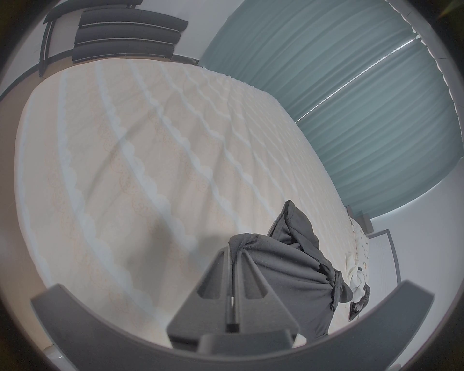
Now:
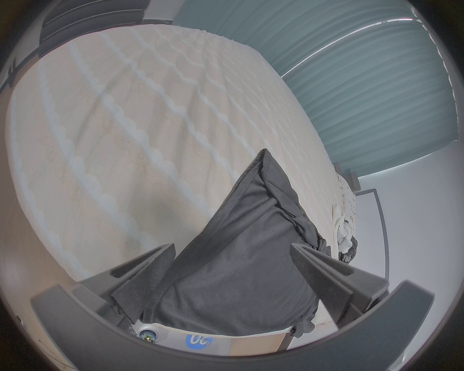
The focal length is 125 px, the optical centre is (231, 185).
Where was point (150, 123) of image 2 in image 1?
[173, 186]
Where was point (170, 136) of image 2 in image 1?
[194, 204]
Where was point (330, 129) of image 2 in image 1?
[342, 172]
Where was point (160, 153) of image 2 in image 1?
[182, 225]
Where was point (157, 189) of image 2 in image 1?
[176, 266]
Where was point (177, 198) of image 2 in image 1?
[197, 275]
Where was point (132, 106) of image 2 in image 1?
[154, 163]
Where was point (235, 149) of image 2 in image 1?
[258, 215]
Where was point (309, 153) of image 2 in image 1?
[325, 203]
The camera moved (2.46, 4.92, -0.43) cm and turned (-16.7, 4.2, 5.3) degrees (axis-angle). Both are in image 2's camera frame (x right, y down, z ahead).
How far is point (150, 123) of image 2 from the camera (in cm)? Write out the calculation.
In image 1: (173, 186)
Lens distortion: too large to triangulate
Estimated depth: about 13.6 cm
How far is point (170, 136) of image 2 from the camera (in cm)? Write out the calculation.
In image 1: (194, 204)
Lens distortion: too large to triangulate
Estimated depth: about 15.1 cm
